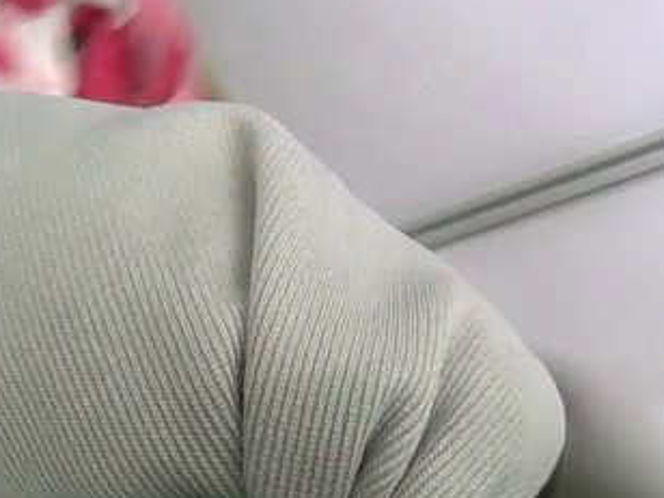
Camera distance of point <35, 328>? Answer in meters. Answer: 0.092
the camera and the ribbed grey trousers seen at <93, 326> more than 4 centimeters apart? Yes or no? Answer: yes
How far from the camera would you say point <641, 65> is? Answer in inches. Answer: 26.6
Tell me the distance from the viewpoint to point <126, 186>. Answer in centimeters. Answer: 9.8
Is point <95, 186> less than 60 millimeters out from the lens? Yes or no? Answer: no
